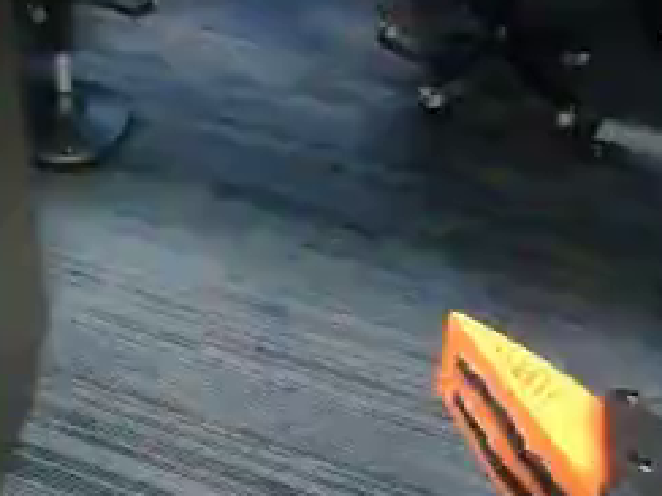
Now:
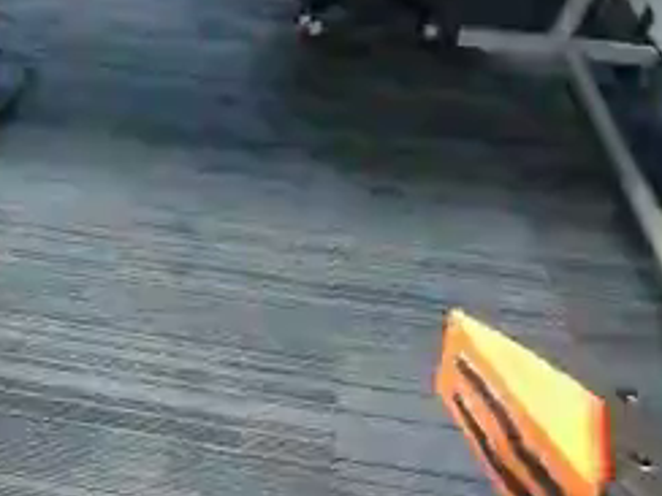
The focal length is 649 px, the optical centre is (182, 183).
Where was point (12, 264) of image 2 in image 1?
[94, 327]
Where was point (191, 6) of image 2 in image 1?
[303, 62]
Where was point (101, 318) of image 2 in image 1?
[182, 404]
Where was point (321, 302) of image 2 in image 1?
[427, 422]
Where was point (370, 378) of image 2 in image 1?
out of view
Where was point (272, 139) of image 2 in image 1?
[382, 221]
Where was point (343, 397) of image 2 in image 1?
out of view
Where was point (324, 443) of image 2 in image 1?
out of view
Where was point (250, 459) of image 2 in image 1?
out of view
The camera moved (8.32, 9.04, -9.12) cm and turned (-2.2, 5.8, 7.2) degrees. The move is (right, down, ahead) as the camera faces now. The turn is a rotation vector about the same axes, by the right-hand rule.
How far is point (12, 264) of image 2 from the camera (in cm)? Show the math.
In image 1: (94, 327)
Lens distortion: small
Without the rotation = (94, 327) rotated by (2.2, -5.8, -7.2) degrees = (45, 318)
Parallax in y = 318 - 264 = 54 px
Pixels from centre = 318 - 183 = 135 px
Depth = (focal length * move down - pixels from centre * move ahead) / parallax = (649 * 9.04 - 135 * (-9.12)) / 54 = (5866.96 - (-1231.2)) / 54 = 7098.16 / 54 = 131.4 cm
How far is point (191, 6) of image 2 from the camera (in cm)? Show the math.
In image 1: (303, 62)
Lens distortion: small
Without the rotation = (303, 62) rotated by (2.2, -5.8, -7.2) degrees = (219, 28)
Parallax in x = 219 - 191 = 28 px
Pixels from centre = 219 - 182 = 37 px
Depth = (focal length * move right - pixels from centre * move ahead) / parallax = (649 * 8.32 - 37 * (-9.12)) / 28 = (5399.68 - (-337.44)) / 28 = 5737.12 / 28 = 204.9 cm
